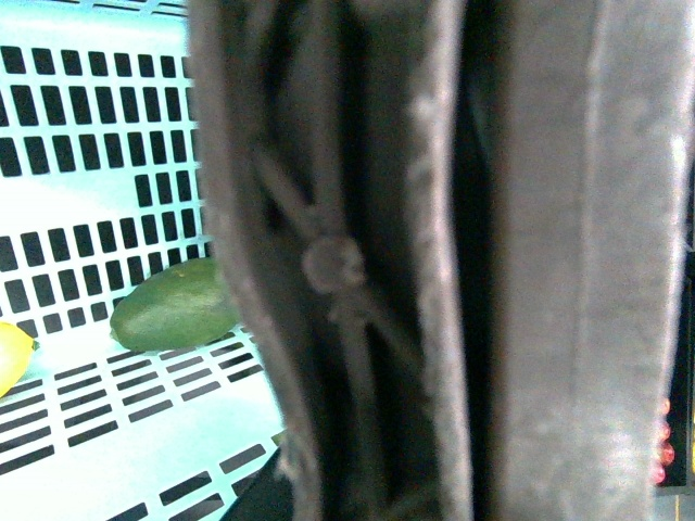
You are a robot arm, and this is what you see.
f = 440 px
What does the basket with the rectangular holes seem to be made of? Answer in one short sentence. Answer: It seems to be made of plastic.
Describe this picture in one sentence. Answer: A dark gripper part fills much of the view in front of a pale turquoise slotted basket holding a green, oval fruit or vegetable and part of a yellow item.
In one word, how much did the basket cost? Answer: Unknown
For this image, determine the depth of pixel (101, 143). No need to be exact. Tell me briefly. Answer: Maybe 0.26 m.
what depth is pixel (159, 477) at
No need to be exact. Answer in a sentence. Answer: I'd estimate 0.21 m.
